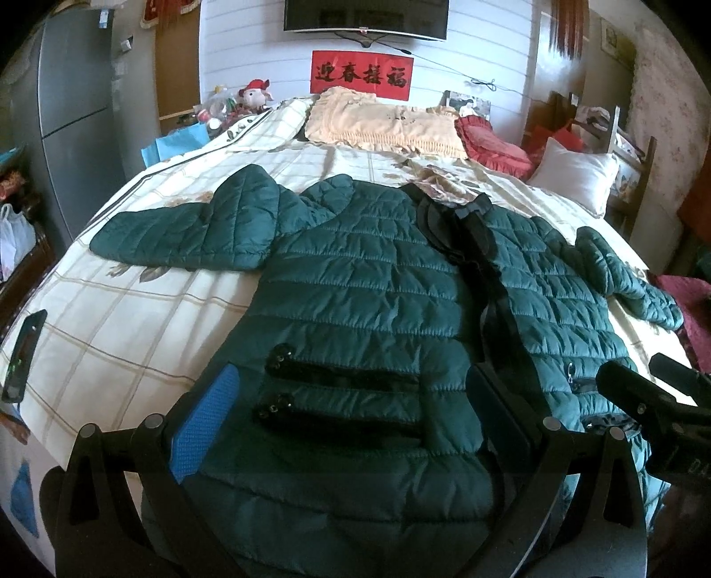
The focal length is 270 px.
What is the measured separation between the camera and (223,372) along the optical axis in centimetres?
9.6

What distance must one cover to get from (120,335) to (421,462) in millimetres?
313

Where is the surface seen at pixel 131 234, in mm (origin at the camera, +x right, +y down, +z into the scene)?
(-351, -90, 325)

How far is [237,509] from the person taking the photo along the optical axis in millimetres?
109

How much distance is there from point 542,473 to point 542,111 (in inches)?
64.78

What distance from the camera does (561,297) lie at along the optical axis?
0.897ft

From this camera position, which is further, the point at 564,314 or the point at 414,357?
the point at 564,314

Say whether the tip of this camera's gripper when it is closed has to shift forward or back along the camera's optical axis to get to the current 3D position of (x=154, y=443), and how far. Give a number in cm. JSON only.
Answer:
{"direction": "back", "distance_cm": 7.6}

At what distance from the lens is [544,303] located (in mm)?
254

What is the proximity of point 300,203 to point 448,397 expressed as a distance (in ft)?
0.911

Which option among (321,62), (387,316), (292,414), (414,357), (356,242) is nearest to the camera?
(292,414)

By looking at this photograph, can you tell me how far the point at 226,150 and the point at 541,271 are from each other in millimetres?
833

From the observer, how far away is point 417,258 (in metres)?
0.293

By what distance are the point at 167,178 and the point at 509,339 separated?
720mm

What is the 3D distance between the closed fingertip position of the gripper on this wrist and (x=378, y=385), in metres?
0.062

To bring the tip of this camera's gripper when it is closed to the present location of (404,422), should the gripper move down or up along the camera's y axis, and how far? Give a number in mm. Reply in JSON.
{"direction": "down", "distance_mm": 48}

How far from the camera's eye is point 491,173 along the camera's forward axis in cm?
79.8

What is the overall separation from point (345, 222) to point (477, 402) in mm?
280

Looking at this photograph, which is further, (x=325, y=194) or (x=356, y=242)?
(x=325, y=194)

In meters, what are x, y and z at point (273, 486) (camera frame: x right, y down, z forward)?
(-0.045, 0.111, 0.122)

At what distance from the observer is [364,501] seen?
115 millimetres

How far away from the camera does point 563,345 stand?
0.207m

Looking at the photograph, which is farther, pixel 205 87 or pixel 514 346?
pixel 205 87

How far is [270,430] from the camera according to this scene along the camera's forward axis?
0.153 m

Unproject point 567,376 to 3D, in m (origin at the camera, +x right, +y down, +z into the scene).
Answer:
(0.196, 0.077, 0.183)

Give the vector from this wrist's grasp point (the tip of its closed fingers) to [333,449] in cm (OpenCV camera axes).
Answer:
(-1.0, 5.9, 1.2)

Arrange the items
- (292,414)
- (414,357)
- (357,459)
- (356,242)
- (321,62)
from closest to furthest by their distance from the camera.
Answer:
(357,459) → (292,414) → (414,357) → (356,242) → (321,62)
